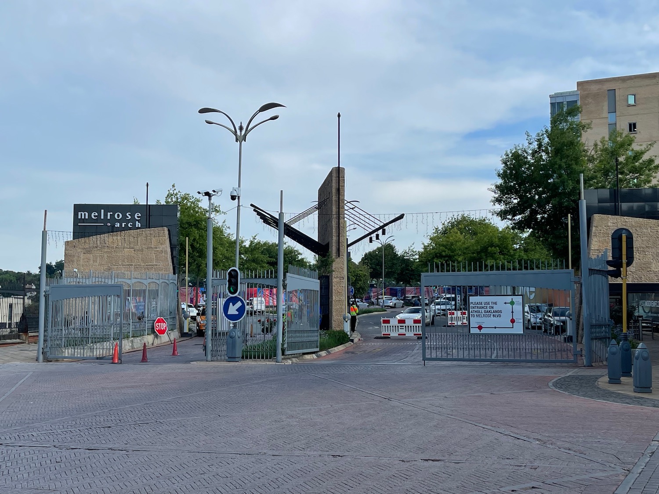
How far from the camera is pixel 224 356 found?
2205cm

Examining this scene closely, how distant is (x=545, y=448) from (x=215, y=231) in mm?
51607

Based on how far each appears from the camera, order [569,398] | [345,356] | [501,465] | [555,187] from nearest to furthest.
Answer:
1. [501,465]
2. [569,398]
3. [345,356]
4. [555,187]

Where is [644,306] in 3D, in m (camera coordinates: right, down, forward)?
(18.08, 3.40, 37.53)

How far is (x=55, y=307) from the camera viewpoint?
76.0 ft

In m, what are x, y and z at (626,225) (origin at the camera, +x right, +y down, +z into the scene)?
(13.20, -0.96, 29.09)

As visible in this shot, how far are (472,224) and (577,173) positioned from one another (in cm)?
3764

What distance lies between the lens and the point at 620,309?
2858 cm

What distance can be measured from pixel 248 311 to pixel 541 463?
14.8 meters

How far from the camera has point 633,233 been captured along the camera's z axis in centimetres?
2948

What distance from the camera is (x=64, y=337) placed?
2314cm

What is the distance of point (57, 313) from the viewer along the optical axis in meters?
23.1

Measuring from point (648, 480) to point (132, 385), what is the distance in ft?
38.4

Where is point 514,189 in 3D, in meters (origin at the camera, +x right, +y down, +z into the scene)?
(10.80, -3.39, 38.25)

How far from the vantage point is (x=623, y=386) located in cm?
1459

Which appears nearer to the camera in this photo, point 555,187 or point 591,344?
point 591,344

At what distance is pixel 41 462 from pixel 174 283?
2963 cm

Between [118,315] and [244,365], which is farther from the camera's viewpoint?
[118,315]

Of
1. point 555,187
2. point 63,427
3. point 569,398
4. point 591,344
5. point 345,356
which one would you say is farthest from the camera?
point 555,187

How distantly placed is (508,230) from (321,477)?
5172 cm

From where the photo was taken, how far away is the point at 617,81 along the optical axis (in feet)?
244

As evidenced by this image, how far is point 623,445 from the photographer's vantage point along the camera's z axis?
27.9 ft

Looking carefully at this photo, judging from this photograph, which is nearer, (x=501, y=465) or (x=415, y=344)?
(x=501, y=465)
